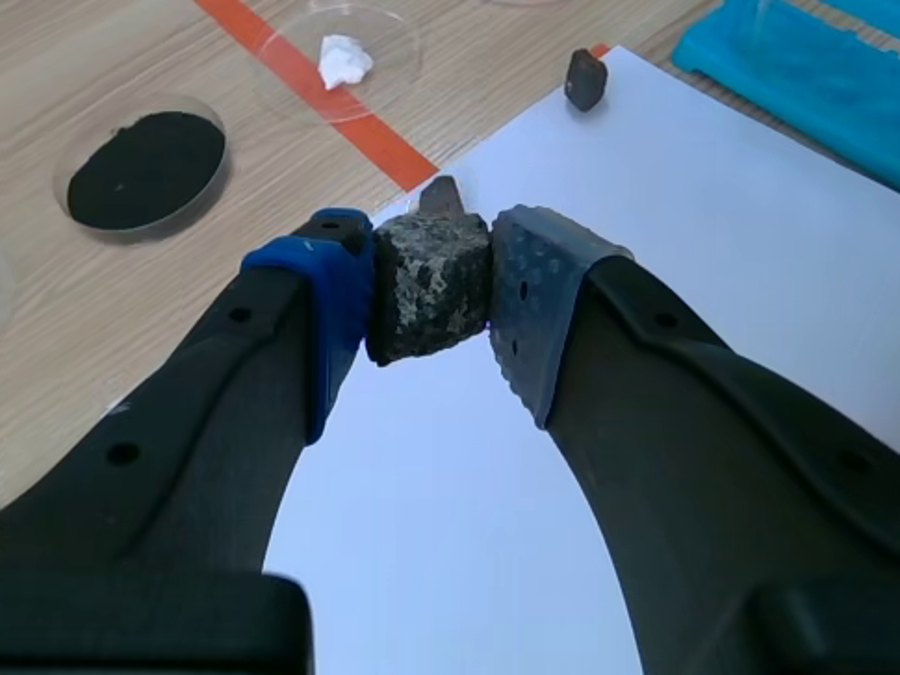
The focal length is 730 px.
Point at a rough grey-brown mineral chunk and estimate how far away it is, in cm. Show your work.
Pixel: (425, 275)
Opposite edges: (429, 214), (429, 353)
Size in the image = 353 - 214 = 139 px
Real size ≈ 2.8 cm
Distance from the camera = focal length × real size / size in the image = 730 × 2.8 / 139 = 14.7 cm
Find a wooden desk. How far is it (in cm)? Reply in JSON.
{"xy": [10, 28], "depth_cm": 45.9}
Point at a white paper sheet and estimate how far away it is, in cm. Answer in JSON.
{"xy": [657, 251], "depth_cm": 30.0}
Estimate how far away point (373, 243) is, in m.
0.141
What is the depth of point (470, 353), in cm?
28.7
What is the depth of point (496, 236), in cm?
14.1
